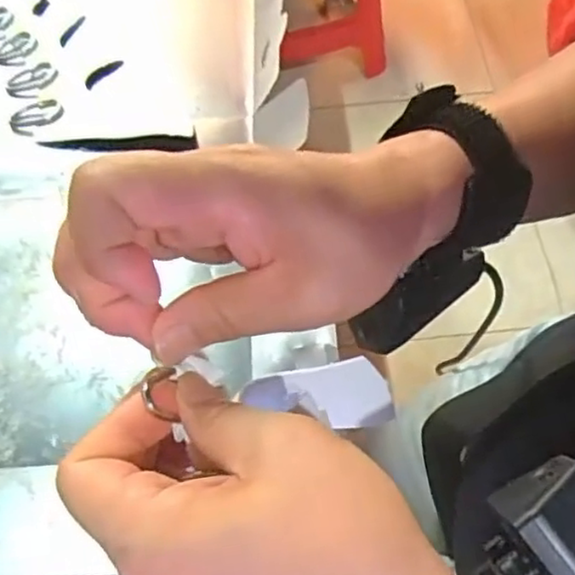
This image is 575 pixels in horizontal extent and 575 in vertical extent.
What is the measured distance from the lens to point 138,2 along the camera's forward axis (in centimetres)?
49.8

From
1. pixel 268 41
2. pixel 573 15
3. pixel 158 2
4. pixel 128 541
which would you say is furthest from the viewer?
pixel 573 15

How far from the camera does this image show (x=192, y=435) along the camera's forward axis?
202mm

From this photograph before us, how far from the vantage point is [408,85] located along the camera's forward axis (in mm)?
1657

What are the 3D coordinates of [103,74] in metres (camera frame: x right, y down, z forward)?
(-0.114, -0.131, 0.459)

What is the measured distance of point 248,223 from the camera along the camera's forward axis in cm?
20.2

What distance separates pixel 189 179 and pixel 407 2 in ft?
5.82

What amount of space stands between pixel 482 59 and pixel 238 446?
70.11 inches

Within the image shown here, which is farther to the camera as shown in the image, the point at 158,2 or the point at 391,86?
the point at 391,86

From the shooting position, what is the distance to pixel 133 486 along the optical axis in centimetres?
17.3

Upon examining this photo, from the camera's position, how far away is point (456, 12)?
183.0 centimetres

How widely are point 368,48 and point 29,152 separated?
1258mm

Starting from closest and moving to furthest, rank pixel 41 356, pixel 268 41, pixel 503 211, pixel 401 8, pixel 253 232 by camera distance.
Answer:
pixel 253 232
pixel 503 211
pixel 41 356
pixel 268 41
pixel 401 8

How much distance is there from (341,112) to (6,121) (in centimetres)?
118.8

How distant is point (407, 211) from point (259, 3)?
12.65 inches

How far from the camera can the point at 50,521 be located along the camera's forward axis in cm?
28.3

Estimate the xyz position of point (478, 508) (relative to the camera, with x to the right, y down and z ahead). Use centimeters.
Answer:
(10.8, 12.4, 36.1)

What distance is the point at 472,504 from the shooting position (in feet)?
1.20

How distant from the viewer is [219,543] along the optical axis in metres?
0.16

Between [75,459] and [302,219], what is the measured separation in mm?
95

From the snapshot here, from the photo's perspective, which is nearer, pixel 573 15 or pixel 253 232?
pixel 253 232

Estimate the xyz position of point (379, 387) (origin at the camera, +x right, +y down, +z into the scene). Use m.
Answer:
(0.041, 0.044, 0.292)

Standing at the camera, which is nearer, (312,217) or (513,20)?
(312,217)
